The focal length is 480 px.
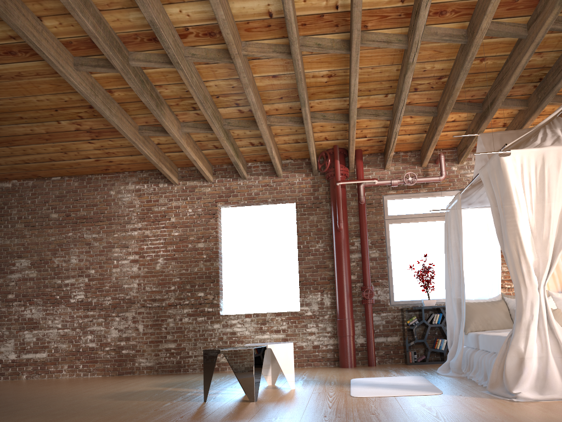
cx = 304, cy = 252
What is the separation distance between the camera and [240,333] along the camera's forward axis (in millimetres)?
7694

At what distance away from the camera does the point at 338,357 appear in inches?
296

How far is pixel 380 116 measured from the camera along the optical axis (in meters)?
6.44

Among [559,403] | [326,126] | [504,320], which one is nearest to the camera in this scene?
[559,403]

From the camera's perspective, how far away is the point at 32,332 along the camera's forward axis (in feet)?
26.1

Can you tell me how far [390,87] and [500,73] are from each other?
1.26 m

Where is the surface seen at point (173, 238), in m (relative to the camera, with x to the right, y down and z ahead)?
(-2.17, -0.23, 8.00)

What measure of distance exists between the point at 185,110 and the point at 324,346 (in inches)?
158

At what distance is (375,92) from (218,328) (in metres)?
4.28

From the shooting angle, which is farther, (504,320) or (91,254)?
(91,254)

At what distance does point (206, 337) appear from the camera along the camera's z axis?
7.74 m

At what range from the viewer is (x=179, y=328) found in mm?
7785

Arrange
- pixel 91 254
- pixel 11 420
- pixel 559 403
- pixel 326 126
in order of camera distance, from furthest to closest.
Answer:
pixel 91 254 > pixel 326 126 > pixel 11 420 > pixel 559 403

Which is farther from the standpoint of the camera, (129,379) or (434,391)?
(129,379)

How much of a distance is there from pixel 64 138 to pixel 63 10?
2855 mm

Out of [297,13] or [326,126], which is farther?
[326,126]

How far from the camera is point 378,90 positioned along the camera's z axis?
5.96 metres

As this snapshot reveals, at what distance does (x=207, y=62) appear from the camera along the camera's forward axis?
16.5ft

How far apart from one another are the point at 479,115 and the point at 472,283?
228cm

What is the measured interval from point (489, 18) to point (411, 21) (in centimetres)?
72

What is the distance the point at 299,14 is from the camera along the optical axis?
14.9 ft

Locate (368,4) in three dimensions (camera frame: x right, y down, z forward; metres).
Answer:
(0.57, -2.28, 4.44)

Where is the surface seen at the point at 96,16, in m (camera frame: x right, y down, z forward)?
(-1.87, -2.11, 4.32)
